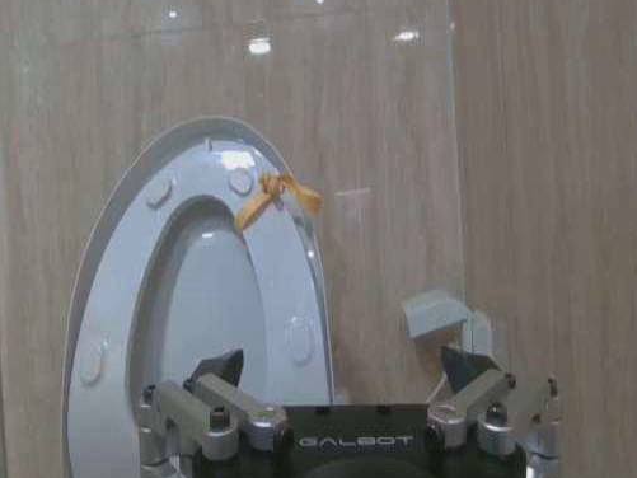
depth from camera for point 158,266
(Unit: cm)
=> 65.6
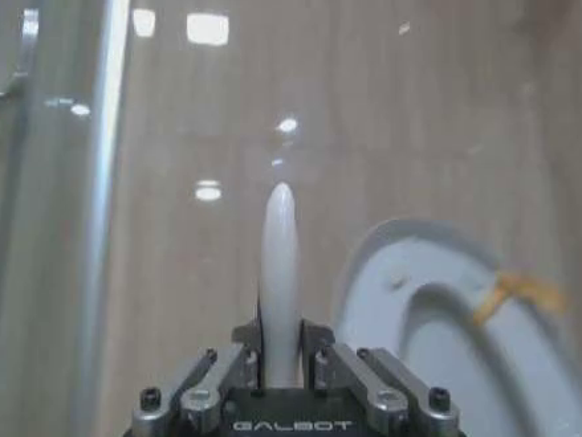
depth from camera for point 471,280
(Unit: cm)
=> 72.3
